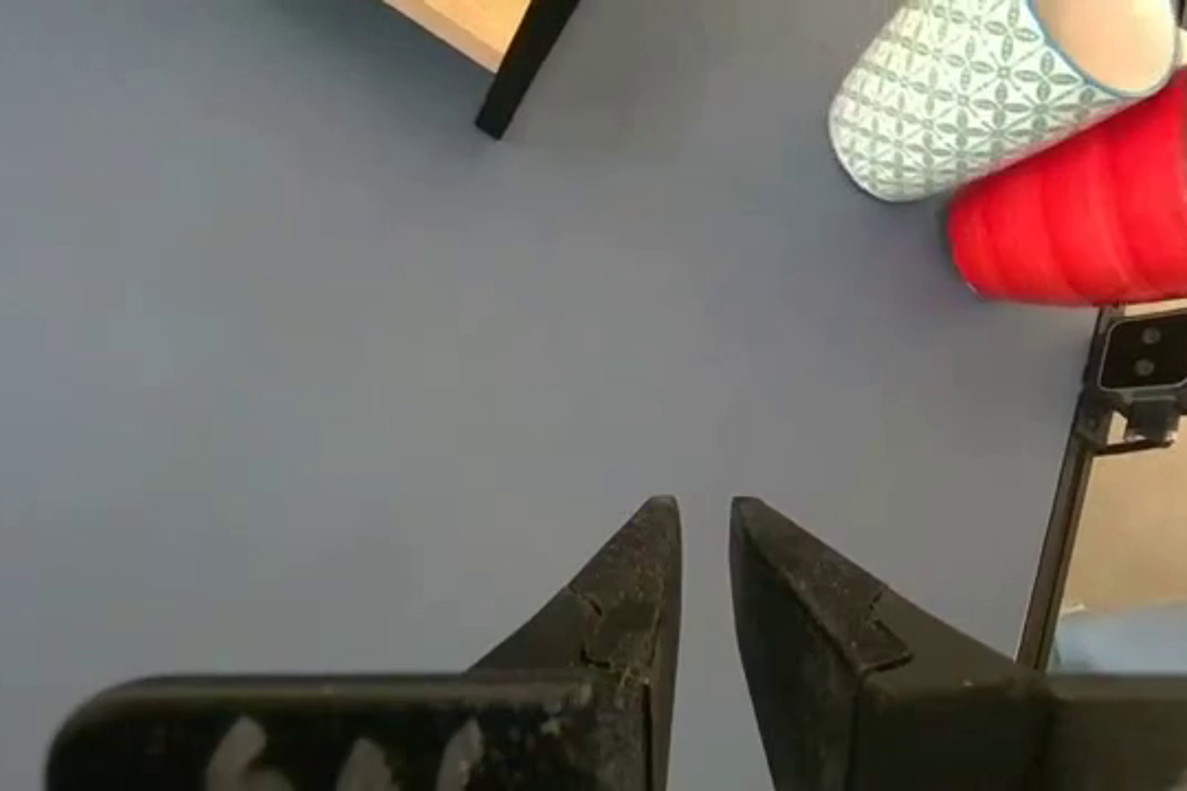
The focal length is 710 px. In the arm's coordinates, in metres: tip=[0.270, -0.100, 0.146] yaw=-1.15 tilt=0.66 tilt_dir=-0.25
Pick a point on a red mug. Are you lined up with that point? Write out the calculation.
Red mug: at (1122, 187)
Where the gripper would land if lowered straight down: (482, 518)
Offset right in the picture ~ 0.197 m
Offset up in the picture ~ 0.113 m
Picture right, in the arm's axes = (cos(yaw), sin(yaw)) = (cos(-1.15), sin(-1.15)) = (0.408, -0.913)
Picture up, in the arm's axes = (-sin(yaw), cos(yaw)) = (0.913, 0.408)
Move = offset right * picture right + offset up * picture up = 0.197 * (0.408, -0.913) + 0.113 * (0.913, 0.408) = (0.184, -0.134) m
Target = tip + move = (0.270, -0.100) + (0.184, -0.134) = (0.454, -0.234) m
Distance to move = sqrt(0.184**2 + (-0.134)**2) = 0.228 m
Lined up (within 0.02 m)? 0.228 >= 0.02, so no
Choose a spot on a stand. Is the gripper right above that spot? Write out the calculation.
Stand: at (1152, 361)
Where the gripper would land if lowered straight down: (482, 518)
Offset right in the picture ~ 0.312 m
Offset up in the picture ~ 0.072 m
Picture right, in the arm's axes = (cos(yaw), sin(yaw)) = (cos(-1.15), sin(-1.15)) = (0.408, -0.913)
Picture up, in the arm's axes = (-sin(yaw), cos(yaw)) = (0.913, 0.408)
Move = offset right * picture right + offset up * picture up = 0.312 * (0.408, -0.913) + 0.072 * (0.913, 0.408) = (0.193, -0.255) m
Target = tip + move = (0.270, -0.100) + (0.193, -0.255) = (0.463, -0.355) m
Distance to move = sqrt(0.193**2 + (-0.255)**2) = 0.320 m
Lined up (within 0.02 m)? 0.320 >= 0.02, so no
